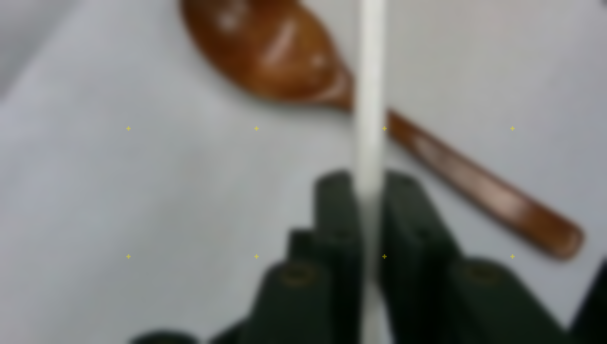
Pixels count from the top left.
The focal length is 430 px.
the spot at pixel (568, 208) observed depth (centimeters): 17
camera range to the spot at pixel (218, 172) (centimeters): 17
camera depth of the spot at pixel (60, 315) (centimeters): 16
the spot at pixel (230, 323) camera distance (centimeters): 17
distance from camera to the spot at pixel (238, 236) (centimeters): 17
